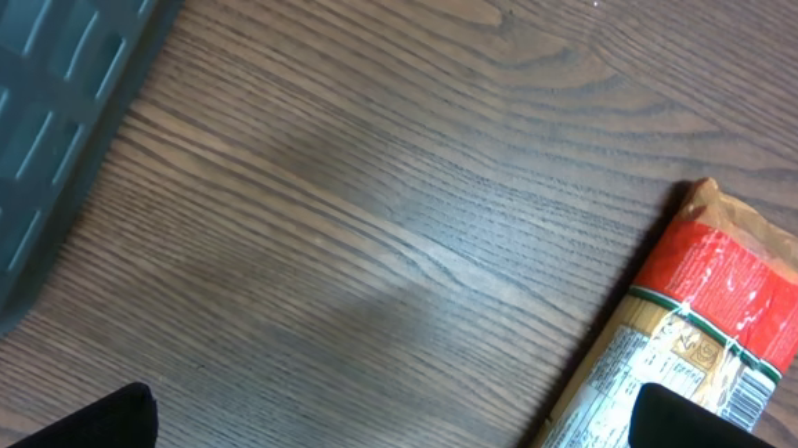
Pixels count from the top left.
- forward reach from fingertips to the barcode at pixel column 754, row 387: 88 millimeters
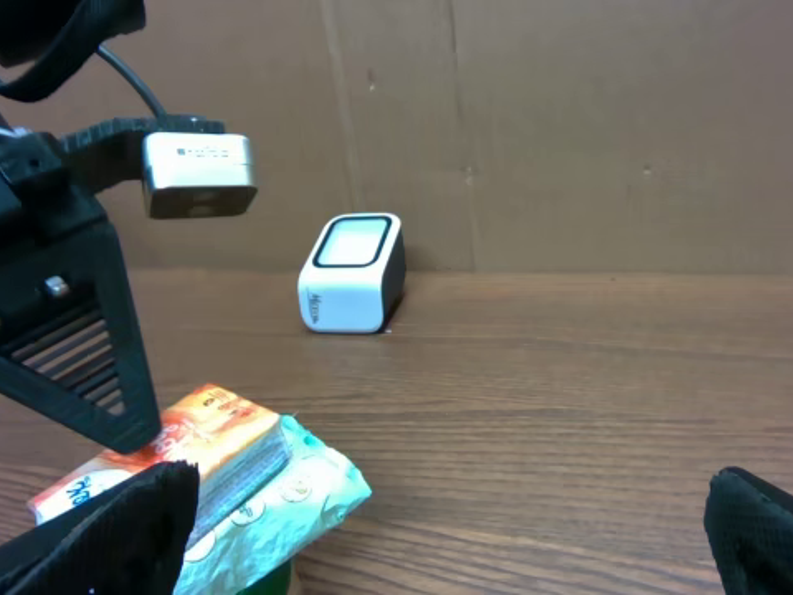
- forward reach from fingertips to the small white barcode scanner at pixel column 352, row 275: 410 millimeters
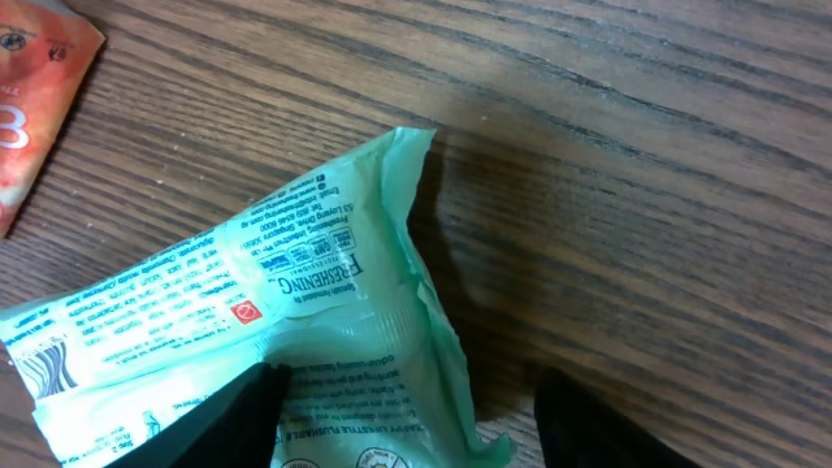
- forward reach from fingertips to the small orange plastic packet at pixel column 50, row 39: 36 millimeters
